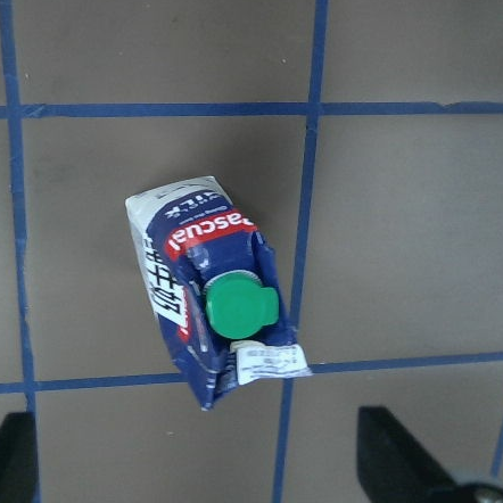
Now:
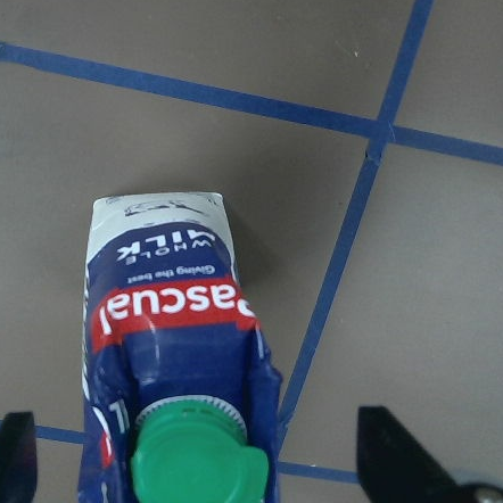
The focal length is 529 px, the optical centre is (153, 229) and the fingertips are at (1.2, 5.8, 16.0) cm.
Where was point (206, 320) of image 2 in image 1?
[228, 232]
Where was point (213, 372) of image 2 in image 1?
[238, 257]
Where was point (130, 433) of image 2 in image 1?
[201, 296]
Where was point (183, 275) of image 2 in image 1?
[210, 214]
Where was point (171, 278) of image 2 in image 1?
[203, 216]
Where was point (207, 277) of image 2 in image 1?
[223, 211]
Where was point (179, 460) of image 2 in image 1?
[231, 301]
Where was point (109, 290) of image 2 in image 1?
[171, 231]
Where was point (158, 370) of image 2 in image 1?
[210, 262]
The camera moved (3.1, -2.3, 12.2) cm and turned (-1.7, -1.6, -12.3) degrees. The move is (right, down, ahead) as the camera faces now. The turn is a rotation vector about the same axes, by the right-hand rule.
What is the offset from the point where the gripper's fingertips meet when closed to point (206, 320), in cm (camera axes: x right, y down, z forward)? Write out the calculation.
Match in image 1: (228, 232)
Lens distortion: small
Corrected for the turn = (228, 232) rotated by (1.7, 1.6, 12.3) degrees = (242, 234)
Shift in y = 234 - 320 = -86 px
Pixels from centre = 234 - 229 = 5 px
Depth = (focal length × move down - pixels from centre × move ahead) / shift = (529 × (-2.3) - 5 × 12.2) / (-86) = (-1216.7 - 61) / (-86) = -1277.7 / (-86) = 14.9 cm
Right of the camera = (x - centre x) × depth / focal length = (206 - 153) × 14.9 / 529 = 1.5 cm
Down from the camera = (y - centre y) × depth / focal length = (320 - 229) × 14.9 / 529 = 2.6 cm
Offset = (right, down, depth) - fingertips = (1.5, 2.6, 14.9) - (1.2, 5.8, 16.0) = (0.3, -3.2, -1.1) cm
Would the fingertips close on that exact spot? no
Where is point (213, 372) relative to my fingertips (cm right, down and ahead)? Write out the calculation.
Match in image 1: (238, 257)
Lens distortion: small
Corrected for the turn = (238, 257) rotated by (1.7, 1.6, 12.3) degrees = (247, 261)
Shift in y = 261 - 372 = -111 px
Pixels from centre = 261 - 229 = 32 px
Depth = (focal length × move down - pixels from centre × move ahead) / shift = (529 × (-2.3) - 32 × 12.2) / (-111) = (-1216.7 - 390.4) / (-111) = -1607.1 / (-111) = 14.5 cm
Right of the camera = (x - centre x) × depth / focal length = (213 - 153) × 14.5 / 529 = 1.6 cm
Down from the camera = (y - centre y) × depth / focal length = (372 - 229) × 14.5 / 529 = 3.9 cm
Offset = (right, down, depth) - fingertips = (1.6, 3.9, 14.5) - (1.2, 5.8, 16.0) = (0.4, -1.9, -1.5) cm
Would the fingertips close on that exact spot? no
